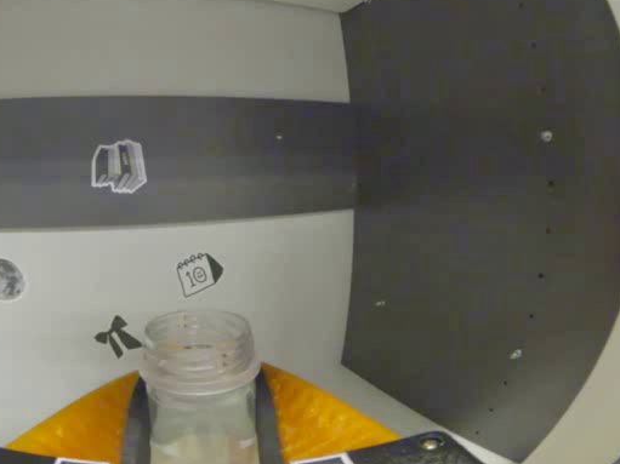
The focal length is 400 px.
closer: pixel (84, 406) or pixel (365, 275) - Pixel (84, 406).
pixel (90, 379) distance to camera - 28.7 cm.
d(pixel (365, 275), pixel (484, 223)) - 15.4 cm.
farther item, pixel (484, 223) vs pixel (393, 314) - Pixel (393, 314).
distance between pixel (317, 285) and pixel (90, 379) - 23.9 cm.
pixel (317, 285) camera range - 38.8 cm.
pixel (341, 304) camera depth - 41.0 cm.
